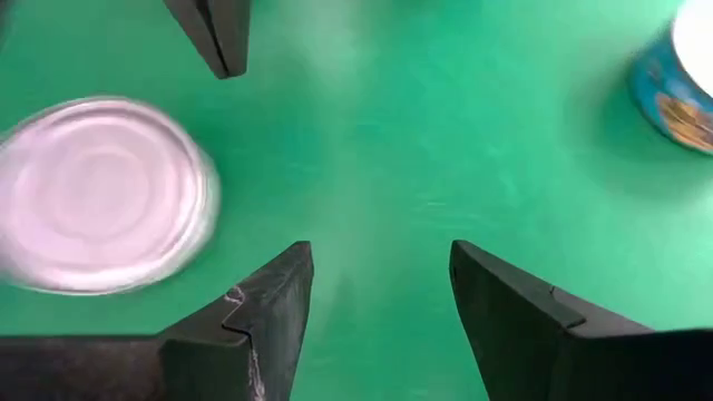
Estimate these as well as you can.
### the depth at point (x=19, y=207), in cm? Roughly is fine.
15 cm

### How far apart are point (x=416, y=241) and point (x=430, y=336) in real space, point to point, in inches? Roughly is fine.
2 in

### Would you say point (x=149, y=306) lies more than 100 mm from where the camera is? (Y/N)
Y

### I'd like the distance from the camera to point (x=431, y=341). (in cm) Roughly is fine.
17 cm

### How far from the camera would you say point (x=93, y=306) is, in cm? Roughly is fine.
17 cm

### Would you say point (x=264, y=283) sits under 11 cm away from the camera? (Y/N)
Y

